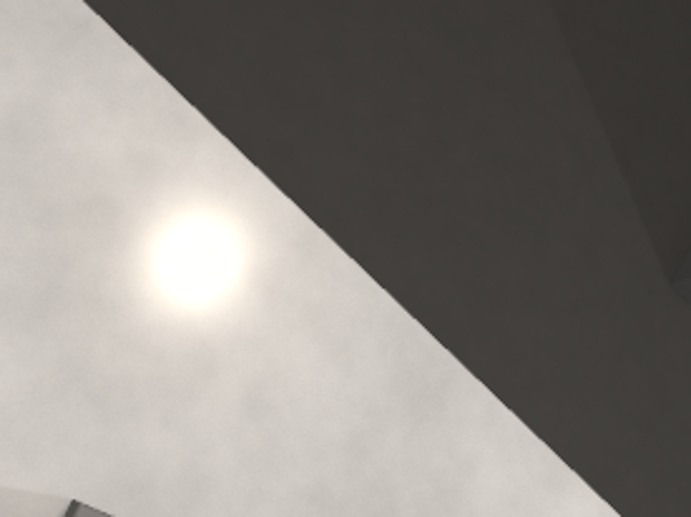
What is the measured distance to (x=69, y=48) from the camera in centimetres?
30.7

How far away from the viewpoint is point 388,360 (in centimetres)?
33.4

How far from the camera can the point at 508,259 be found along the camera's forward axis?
1326mm

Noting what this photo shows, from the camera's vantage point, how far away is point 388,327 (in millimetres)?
339

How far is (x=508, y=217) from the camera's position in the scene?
1353 millimetres

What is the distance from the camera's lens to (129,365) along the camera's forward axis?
0.921 ft

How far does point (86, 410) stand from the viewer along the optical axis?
0.268 metres
